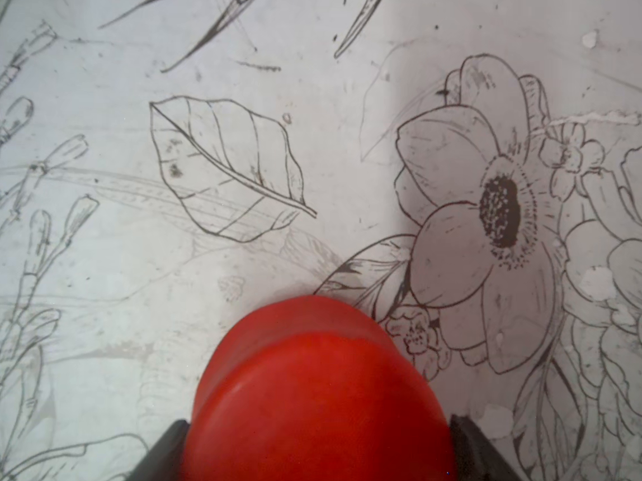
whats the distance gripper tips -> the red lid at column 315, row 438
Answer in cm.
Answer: 1.7
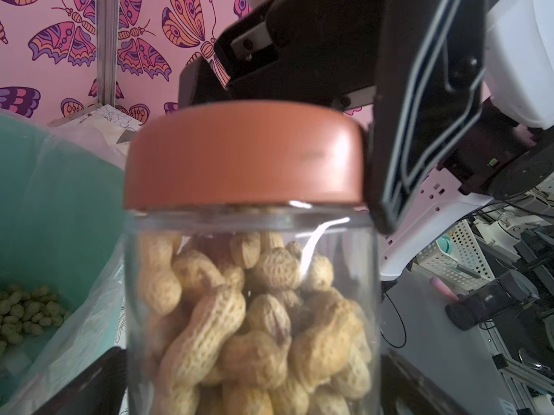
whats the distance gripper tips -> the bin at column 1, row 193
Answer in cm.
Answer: 29.4
